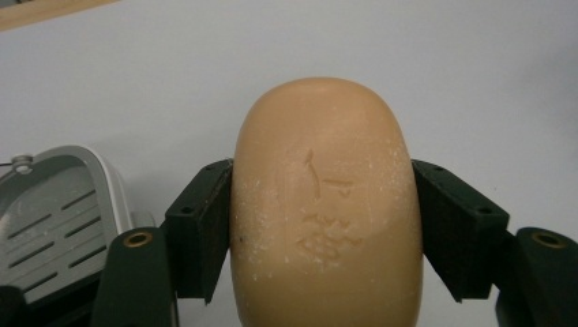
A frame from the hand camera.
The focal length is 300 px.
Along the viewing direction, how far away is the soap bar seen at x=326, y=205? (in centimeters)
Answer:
approximately 7.1 cm
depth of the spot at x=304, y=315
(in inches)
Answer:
approximately 2.6 in
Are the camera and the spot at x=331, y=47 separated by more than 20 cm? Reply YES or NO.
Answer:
YES
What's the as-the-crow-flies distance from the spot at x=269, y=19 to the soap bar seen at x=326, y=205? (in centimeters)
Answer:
approximately 27.1 cm
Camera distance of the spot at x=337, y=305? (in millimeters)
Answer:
approximately 67 mm
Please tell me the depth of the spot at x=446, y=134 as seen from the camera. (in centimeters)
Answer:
approximately 23.3 cm
